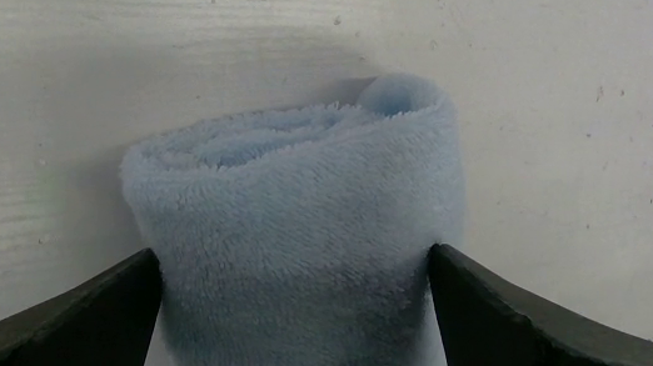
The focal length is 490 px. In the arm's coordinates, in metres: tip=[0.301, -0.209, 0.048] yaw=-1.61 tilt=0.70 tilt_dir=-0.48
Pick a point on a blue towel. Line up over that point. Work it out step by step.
Blue towel: at (292, 180)
Going straight down, the gripper lands at: (297, 253)
Gap right in the image ≈ -0.006 m
Gap up in the image ≈ 0.027 m
Image right, in the arm's axes = (cos(yaw), sin(yaw)) = (cos(-1.61), sin(-1.61)) = (-0.039, -0.999)
Image up, in the arm's axes = (-sin(yaw), cos(yaw)) = (0.999, -0.039)
Move = gap right · image right + gap up · image up = -0.006 · (-0.039, -0.999) + 0.027 · (0.999, -0.039) = (0.027, 0.005) m
New position = tip + move = (0.301, -0.209) + (0.027, 0.005) = (0.328, -0.204) m
Length of the move = √(0.027² + 0.005²) = 0.027 m
Lined up before moving (within 0.02 m)? 0.027 ≥ 0.02, so no
